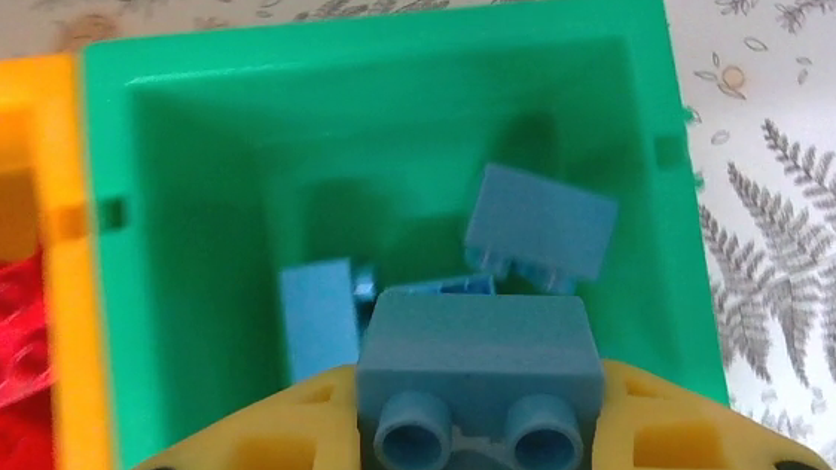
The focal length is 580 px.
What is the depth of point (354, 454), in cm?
6.5
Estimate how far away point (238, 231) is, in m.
0.164
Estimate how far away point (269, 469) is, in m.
0.067
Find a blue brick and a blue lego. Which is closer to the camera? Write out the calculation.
Blue brick: pixel (323, 295), depth ≈ 15.7 cm
Blue lego: pixel (479, 388), depth ≈ 6.9 cm
Compare the depths: 6.9 < 15.7
Answer: blue lego
